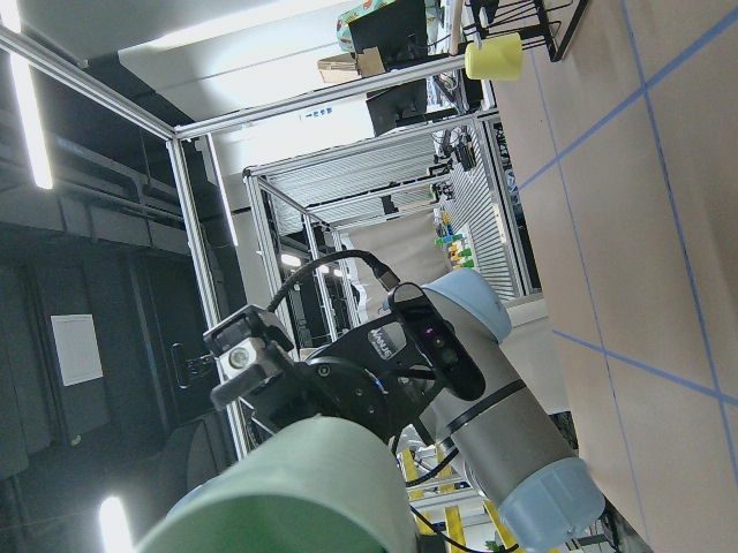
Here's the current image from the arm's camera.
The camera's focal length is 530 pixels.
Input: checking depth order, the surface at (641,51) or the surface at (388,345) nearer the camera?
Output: the surface at (388,345)
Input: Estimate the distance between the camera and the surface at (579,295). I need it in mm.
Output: 1134 millimeters
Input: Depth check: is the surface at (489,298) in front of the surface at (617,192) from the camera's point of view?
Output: yes
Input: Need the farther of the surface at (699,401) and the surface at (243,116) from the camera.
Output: the surface at (243,116)
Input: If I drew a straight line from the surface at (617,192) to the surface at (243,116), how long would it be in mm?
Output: 1187 millimeters
